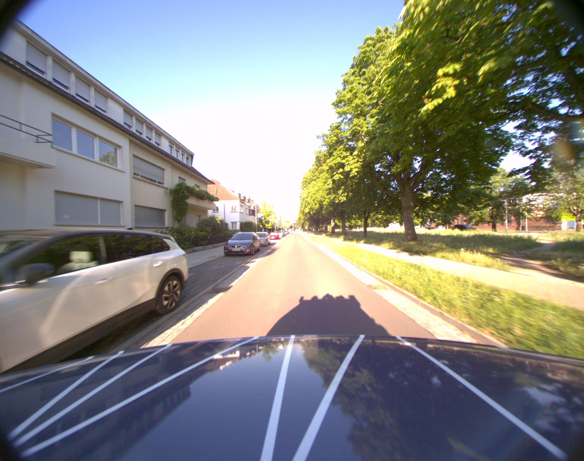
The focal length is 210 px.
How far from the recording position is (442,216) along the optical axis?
148 ft

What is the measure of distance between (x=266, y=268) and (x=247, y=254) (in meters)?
3.34

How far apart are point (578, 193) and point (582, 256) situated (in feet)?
100

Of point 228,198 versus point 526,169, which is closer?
point 526,169

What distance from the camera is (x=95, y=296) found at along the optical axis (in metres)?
2.49

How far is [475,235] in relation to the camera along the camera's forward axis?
13.6 meters

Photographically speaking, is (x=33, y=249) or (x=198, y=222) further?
(x=198, y=222)

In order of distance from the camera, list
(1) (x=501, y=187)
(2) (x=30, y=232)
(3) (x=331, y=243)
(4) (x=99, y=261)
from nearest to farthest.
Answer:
(4) (x=99, y=261) → (2) (x=30, y=232) → (3) (x=331, y=243) → (1) (x=501, y=187)

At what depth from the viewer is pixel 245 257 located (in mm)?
12565

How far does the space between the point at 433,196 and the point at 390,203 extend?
336 centimetres

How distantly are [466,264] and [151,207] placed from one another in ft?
56.5

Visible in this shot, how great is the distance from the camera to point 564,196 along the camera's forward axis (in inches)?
916

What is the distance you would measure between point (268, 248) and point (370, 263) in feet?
40.6

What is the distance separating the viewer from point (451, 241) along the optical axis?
39.7 feet

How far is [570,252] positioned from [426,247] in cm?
425

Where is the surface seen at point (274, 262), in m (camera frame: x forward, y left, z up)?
(10.62, 0.99, -1.53)

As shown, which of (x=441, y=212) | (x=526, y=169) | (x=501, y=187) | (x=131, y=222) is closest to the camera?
(x=526, y=169)

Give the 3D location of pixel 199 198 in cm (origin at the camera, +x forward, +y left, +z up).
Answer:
(1868, 850, 308)

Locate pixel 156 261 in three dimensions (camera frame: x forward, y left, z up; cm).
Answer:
(378, 252, -52)

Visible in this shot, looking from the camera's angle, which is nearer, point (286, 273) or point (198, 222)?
point (286, 273)

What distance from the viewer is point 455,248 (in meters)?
9.36

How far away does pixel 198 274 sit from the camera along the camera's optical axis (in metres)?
7.88

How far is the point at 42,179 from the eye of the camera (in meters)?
7.79
